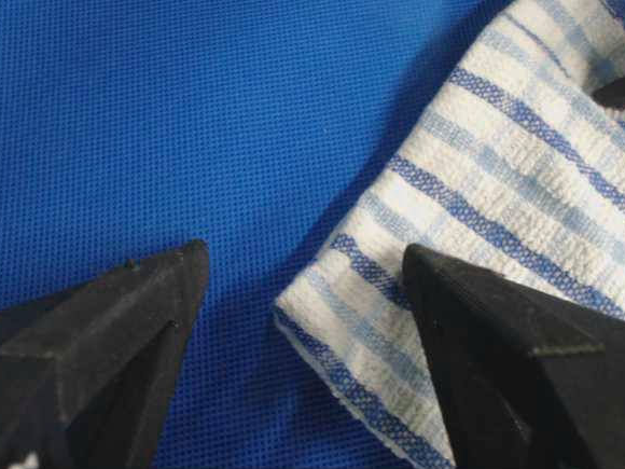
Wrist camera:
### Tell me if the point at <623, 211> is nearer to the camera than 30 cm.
Yes

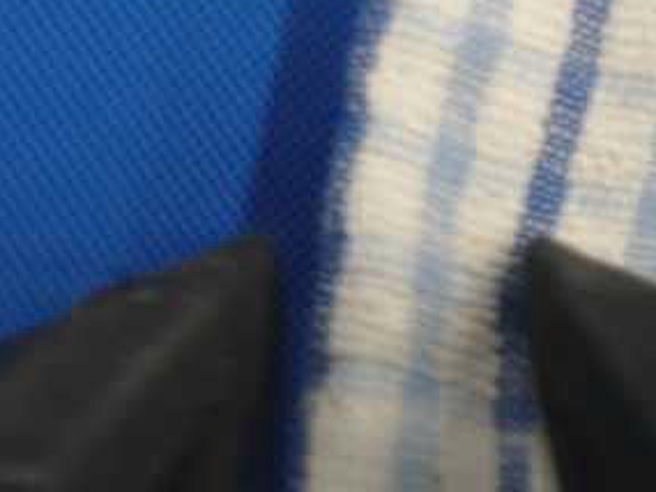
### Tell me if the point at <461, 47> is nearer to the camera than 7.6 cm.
No

